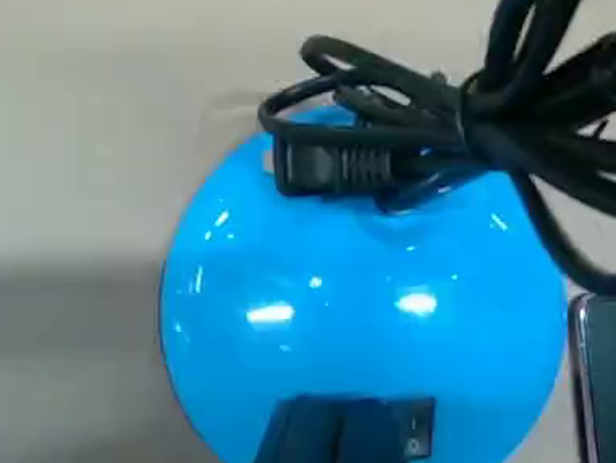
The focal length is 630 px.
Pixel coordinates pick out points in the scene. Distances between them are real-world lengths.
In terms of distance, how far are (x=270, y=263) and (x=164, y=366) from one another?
0.05 metres

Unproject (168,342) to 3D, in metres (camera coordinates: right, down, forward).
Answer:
(-0.043, 0.035, 0.200)

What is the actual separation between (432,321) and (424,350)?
0.034 ft

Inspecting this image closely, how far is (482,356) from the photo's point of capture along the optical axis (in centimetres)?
21.0

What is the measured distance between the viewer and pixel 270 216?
20.3 centimetres

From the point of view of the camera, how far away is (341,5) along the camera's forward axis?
0.23 m

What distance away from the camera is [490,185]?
213 millimetres

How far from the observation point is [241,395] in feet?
0.65

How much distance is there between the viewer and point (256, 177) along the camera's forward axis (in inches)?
8.06

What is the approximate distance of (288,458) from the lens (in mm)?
119

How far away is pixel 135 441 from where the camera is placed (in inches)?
7.87

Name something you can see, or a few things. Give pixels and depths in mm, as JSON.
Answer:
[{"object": "small dark fitting", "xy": [416, 428], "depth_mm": 178}, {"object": "gooseneck desk lamp", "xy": [356, 274], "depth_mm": 205}]

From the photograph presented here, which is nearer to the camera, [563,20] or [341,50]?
[563,20]

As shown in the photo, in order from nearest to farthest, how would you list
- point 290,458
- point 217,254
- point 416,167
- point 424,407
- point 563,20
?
point 563,20
point 290,458
point 416,167
point 424,407
point 217,254

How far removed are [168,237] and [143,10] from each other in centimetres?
7.6

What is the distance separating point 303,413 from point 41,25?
0.15 meters

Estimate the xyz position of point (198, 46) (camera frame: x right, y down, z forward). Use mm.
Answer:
(-36, -62, 216)

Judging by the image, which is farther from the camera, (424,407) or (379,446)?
(424,407)
